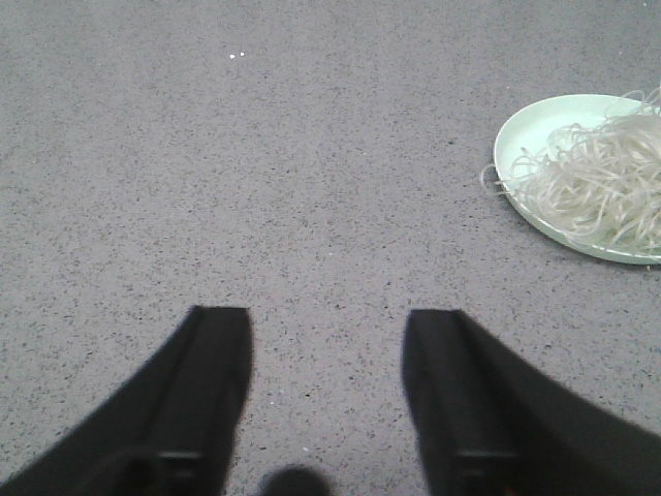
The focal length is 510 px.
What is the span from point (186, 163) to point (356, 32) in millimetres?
272

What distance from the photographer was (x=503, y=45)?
0.558 meters

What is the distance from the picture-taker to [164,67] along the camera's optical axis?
0.565m

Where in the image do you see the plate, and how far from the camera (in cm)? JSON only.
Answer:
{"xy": [527, 128], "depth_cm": 44.7}

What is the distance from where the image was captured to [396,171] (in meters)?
0.436

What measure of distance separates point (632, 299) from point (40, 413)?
1.263ft

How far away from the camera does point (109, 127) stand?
497 mm

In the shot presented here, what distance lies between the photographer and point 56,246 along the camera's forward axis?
1.305 ft

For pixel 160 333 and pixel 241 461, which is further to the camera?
pixel 160 333

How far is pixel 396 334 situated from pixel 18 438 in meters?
0.236

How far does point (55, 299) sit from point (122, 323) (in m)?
0.059

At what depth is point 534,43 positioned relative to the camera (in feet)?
1.831

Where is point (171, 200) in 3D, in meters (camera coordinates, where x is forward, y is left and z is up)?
(0.425, 0.134, 0.020)

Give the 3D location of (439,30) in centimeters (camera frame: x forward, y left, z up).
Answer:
(58.7, -12.5, 22.4)

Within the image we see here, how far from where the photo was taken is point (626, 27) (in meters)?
0.572

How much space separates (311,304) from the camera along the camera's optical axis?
0.352 metres

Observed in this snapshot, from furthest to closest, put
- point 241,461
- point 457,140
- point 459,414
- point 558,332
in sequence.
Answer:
point 457,140 > point 558,332 > point 241,461 > point 459,414

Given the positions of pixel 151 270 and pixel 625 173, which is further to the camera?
pixel 151 270
